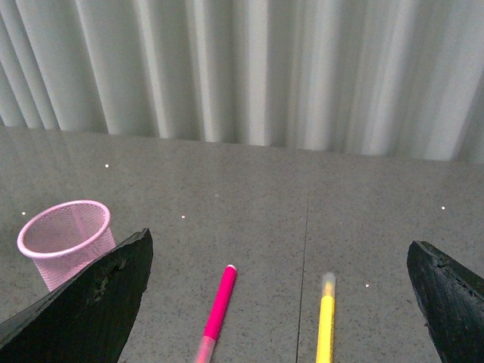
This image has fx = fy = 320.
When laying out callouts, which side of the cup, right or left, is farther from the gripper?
Left
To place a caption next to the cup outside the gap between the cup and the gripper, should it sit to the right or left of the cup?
Left
